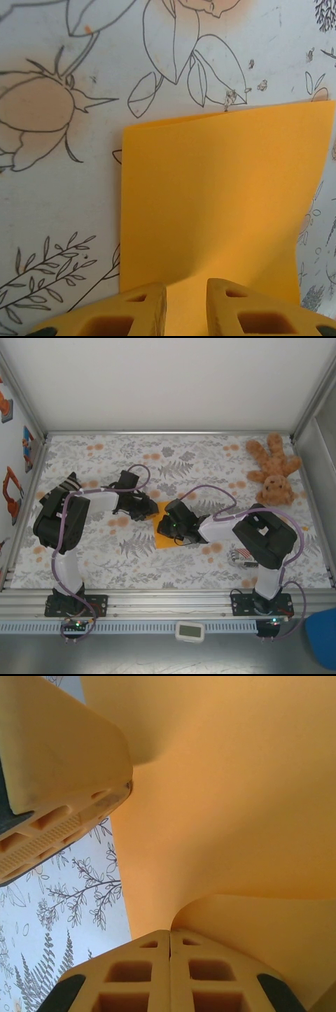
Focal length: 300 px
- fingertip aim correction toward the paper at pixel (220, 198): Right: 0.4 inches, up: 1.1 inches
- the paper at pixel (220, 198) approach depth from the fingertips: 0.5 inches
